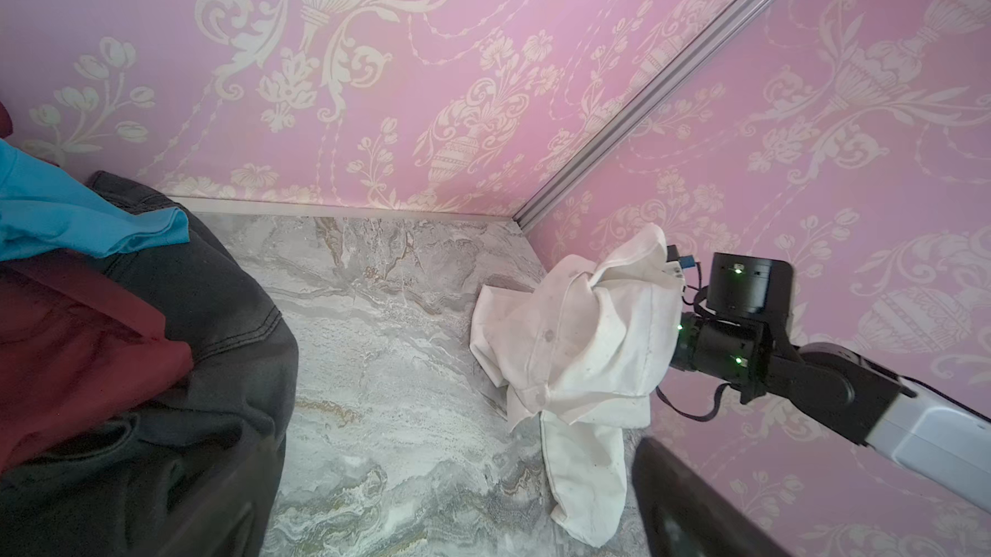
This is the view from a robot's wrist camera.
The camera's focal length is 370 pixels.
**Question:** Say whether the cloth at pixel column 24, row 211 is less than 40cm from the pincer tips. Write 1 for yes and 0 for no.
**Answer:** 1

